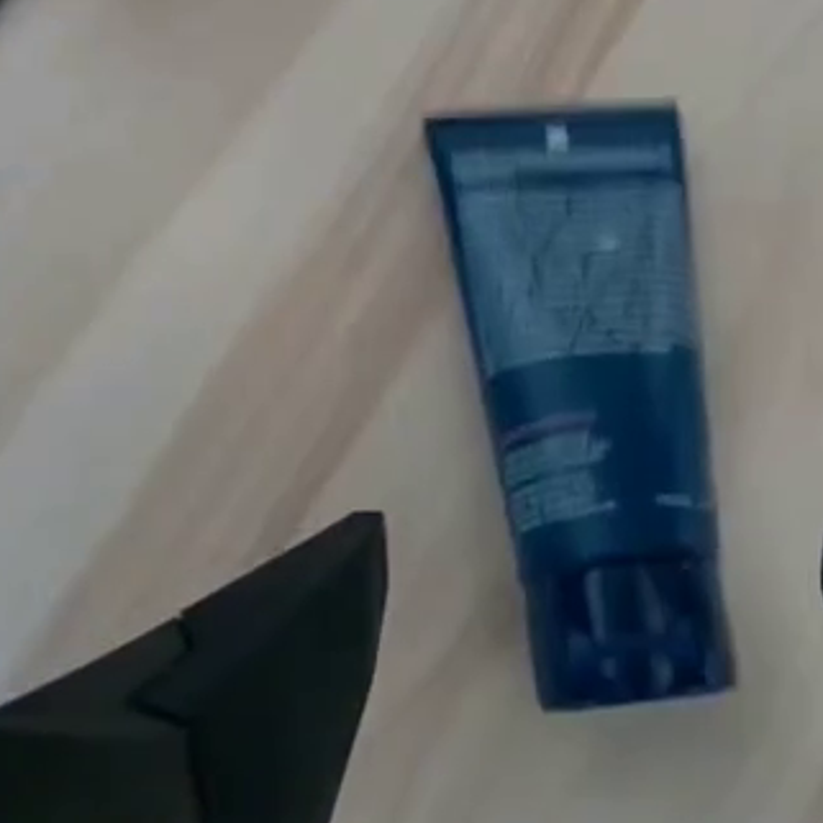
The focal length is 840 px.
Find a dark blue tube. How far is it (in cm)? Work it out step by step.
Location: (580, 362)
Edge pixels: (552, 112), (611, 707)
Size in the image = √((611 − 552)² + (707 − 112)²) = 598 px
True size ≈ 9.4 cm
Distance from the camera = focal length × true size ÷ size in the image = 840 × 9.4 ÷ 598 = 13.2 cm
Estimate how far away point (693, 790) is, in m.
0.13
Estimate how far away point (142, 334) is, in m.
0.14
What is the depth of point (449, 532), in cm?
13.6
